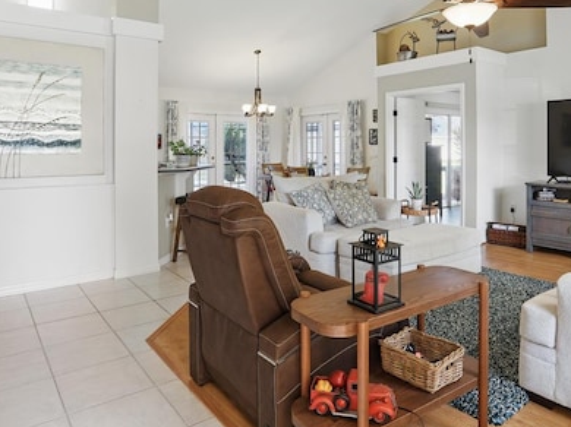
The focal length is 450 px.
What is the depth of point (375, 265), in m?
1.679
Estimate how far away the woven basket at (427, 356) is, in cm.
182.2
